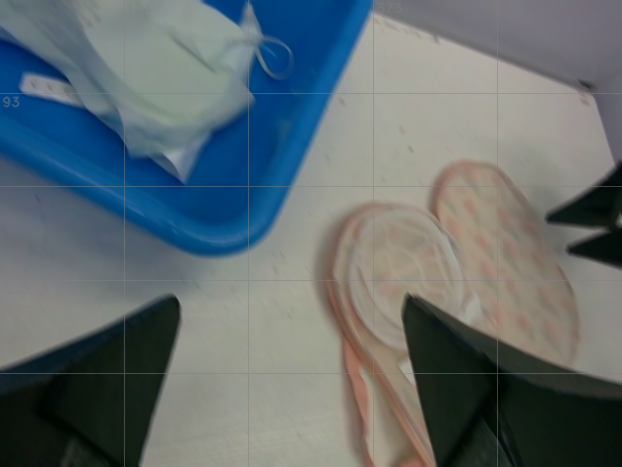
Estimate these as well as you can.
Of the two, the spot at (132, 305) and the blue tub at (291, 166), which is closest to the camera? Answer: the blue tub at (291, 166)
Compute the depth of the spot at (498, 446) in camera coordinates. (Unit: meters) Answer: 0.076 m
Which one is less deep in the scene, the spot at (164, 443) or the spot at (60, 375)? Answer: the spot at (60, 375)
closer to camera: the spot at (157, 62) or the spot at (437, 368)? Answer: the spot at (437, 368)
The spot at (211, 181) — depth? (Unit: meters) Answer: 0.348 m
